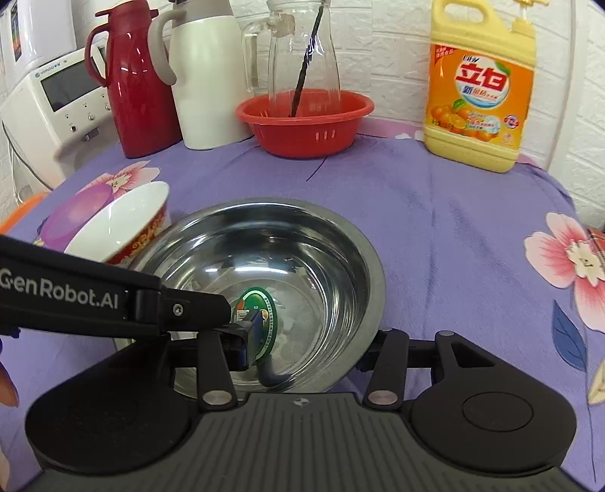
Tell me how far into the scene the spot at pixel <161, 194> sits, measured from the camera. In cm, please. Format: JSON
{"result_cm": 21.0}
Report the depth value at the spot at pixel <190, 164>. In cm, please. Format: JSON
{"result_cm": 36.3}
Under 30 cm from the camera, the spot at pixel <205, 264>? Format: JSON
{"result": true}
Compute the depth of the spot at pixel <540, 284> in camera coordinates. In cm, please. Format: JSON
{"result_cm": 17.2}
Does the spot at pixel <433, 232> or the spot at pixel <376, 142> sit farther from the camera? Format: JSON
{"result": "spot at pixel <376, 142>"}
